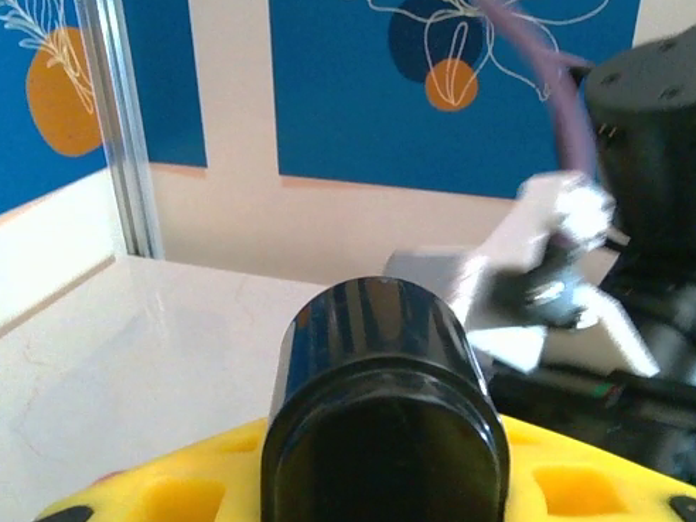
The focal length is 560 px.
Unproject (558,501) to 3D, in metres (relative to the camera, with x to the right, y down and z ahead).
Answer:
(0.025, 0.028, 0.066)

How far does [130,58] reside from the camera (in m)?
0.75

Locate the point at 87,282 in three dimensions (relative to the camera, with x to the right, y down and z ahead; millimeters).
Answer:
(-352, 28, 765)

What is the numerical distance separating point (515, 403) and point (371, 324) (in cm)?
14.0

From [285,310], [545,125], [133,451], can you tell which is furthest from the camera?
[285,310]

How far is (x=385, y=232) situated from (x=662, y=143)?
57.8 cm

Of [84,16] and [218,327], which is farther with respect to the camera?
[84,16]

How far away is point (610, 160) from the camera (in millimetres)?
190

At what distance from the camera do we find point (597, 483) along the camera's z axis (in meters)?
0.07

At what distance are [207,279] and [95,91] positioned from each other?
29.7 cm

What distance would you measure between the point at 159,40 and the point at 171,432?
1.650 ft

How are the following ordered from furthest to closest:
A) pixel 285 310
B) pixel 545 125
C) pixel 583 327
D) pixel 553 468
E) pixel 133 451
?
1. pixel 285 310
2. pixel 545 125
3. pixel 133 451
4. pixel 583 327
5. pixel 553 468

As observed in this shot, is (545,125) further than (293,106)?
No

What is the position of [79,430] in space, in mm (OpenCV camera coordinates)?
(-244, 154, 520)

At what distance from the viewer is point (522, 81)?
609mm

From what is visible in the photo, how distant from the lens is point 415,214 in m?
0.72

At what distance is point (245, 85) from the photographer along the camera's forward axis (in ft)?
2.37

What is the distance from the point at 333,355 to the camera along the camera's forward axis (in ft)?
0.20

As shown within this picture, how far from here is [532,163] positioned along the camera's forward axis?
25.39 inches

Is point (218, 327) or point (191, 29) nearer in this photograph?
point (218, 327)

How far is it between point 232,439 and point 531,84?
61.5 cm

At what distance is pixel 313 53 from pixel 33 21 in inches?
12.91

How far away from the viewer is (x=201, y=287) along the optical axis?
2.439 ft
